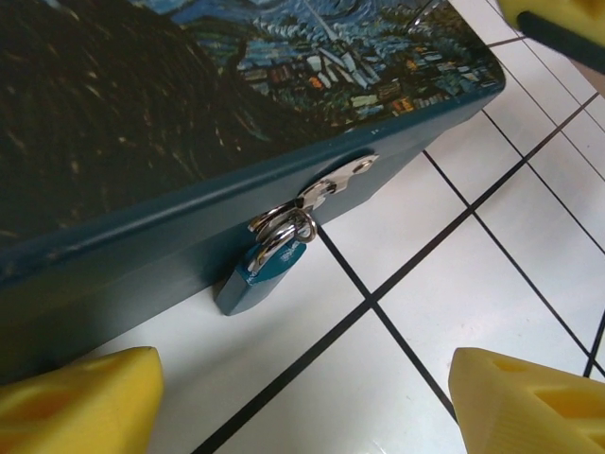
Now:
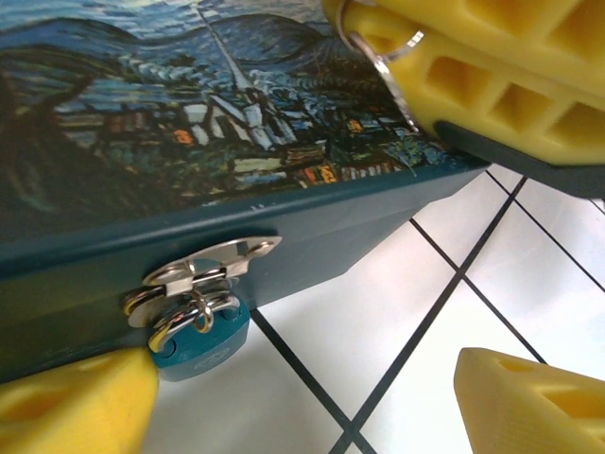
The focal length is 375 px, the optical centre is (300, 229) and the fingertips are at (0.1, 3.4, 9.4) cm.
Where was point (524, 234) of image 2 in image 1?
[533, 191]
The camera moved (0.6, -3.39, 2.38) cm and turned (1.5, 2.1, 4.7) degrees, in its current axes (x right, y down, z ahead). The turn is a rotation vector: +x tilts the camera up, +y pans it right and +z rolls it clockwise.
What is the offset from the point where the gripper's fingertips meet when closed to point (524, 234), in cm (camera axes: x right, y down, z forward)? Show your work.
Same point in image 1: (533, 191)
Lens distortion: small
Without the rotation = (533, 191) rotated by (-1.5, -2.1, -4.7) degrees = (510, 184)
Shift in y = 184 - 234 = -50 px
Pixels from centre = 184 - 229 = -45 px
Depth = (focal length * move down - pixels from centre * move ahead) / shift = (375 * (-3.39) - (-45) * 2.38) / (-50) = (-1271.25 - (-107.1)) / (-50) = -1164.15 / (-50) = 23.3 cm
Right of the camera = (x - centre x) * depth / focal length = (524 - 300) * 23.3 / 375 = 13.9 cm
Down from the camera = (y - centre y) * depth / focal length = (234 - 229) * 23.3 / 375 = 0.3 cm
Offset = (right, down, depth) - fingertips = (13.9, 0.3, 23.3) - (0.1, 3.4, 9.4) = (13.8, -3.1, 13.9) cm
Between the fingers? no
